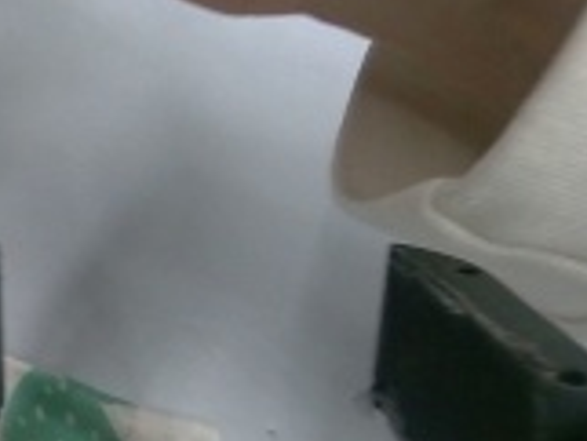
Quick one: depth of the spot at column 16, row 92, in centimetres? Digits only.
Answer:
18
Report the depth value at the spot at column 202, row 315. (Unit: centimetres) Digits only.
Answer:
17
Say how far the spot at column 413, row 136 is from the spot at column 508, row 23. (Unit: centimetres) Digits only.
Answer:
3
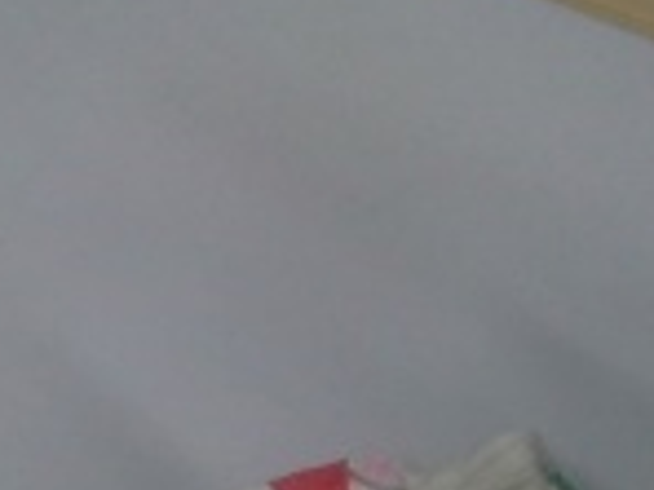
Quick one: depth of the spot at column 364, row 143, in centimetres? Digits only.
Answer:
22
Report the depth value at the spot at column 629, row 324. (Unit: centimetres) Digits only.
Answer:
18
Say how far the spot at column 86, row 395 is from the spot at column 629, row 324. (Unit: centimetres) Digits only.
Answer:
10
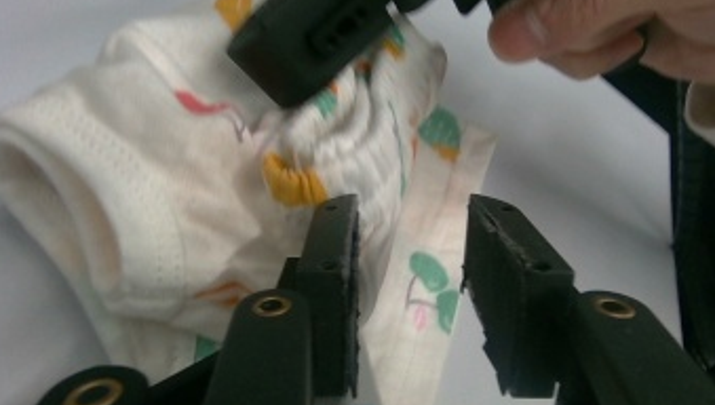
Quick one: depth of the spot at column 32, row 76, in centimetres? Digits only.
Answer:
13
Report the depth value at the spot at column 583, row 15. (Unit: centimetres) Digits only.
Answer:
12
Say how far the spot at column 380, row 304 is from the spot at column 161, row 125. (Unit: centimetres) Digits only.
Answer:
8
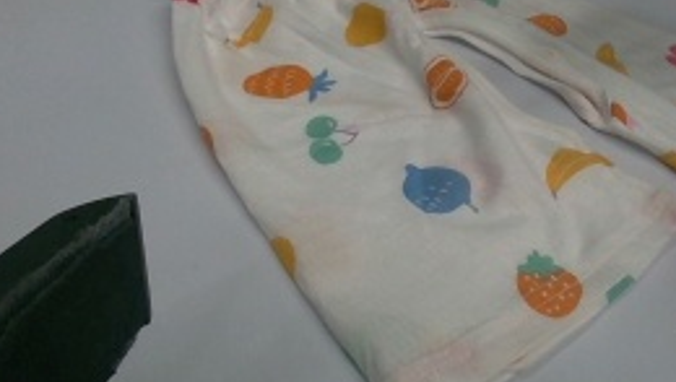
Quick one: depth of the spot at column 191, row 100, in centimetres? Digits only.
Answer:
25
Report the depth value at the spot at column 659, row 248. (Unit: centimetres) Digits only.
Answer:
22
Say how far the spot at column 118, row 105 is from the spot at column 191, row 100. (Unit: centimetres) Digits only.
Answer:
3
